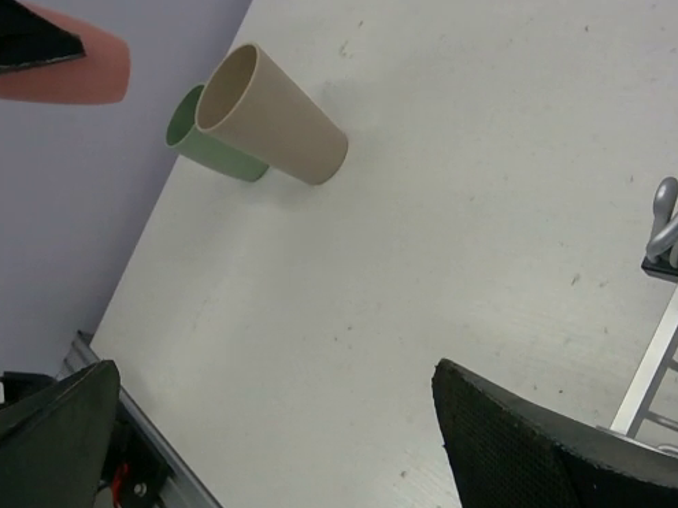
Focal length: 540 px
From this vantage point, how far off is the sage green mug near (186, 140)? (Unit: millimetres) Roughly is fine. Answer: Looks like 554 millimeters.
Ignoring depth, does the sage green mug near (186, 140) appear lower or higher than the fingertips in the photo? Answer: The sage green mug near (186, 140) is higher in the photo.
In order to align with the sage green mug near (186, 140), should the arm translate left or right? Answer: Pretty sure it's left.
